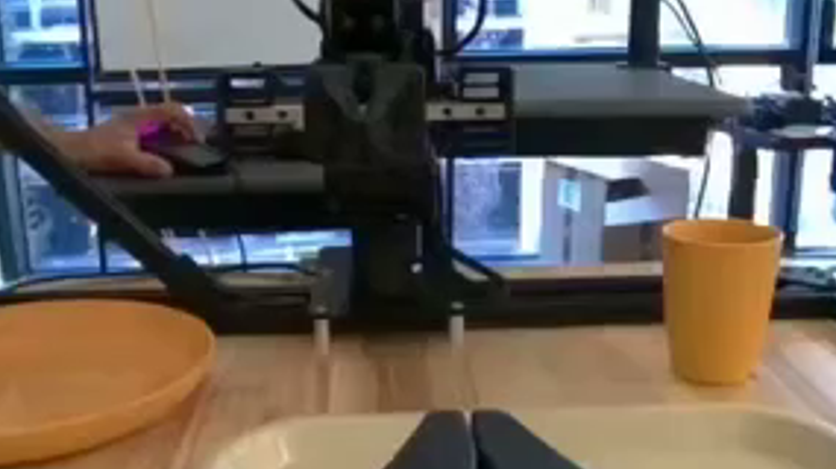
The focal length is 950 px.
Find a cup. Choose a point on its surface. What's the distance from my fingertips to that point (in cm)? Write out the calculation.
Where the fingertips would meet: at (476, 451), depth ≈ 10.9 cm
Cup: at (717, 250), depth ≈ 62.4 cm
Forward = object depth - fingertip depth = 62.4 - 10.9 = 51.5 cm
Right of the fingertips ≈ 20.8 cm
Down from the fingertips ≈ -4.4 cm
Distance = sqrt(forward^2 + right^2 + down^2) = sqrt(51.5^2 + 20.8^2 + (-4.4)^2) = 55.7 cm
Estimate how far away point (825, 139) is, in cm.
251.7
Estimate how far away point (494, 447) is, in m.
0.094
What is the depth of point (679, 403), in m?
0.627
